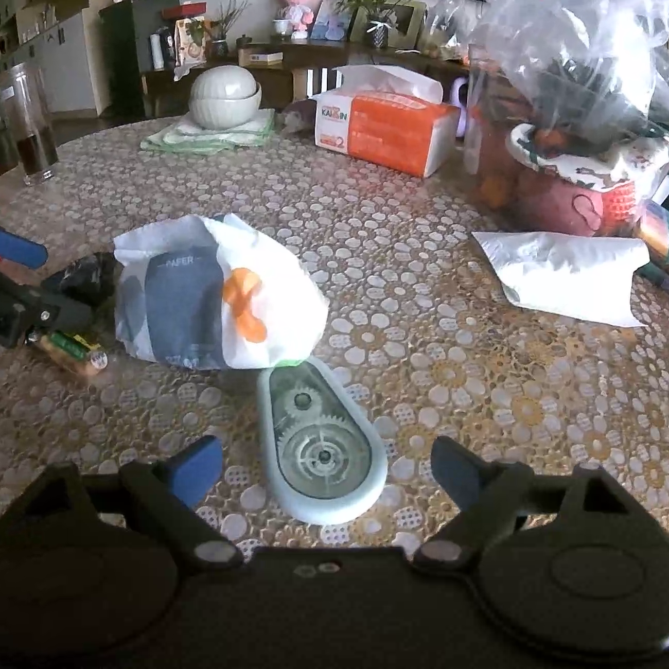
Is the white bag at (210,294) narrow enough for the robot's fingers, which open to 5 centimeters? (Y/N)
N
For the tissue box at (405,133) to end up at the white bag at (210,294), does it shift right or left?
left
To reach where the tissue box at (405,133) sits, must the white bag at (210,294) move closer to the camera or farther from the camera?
farther
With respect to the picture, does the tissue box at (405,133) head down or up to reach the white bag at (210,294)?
down
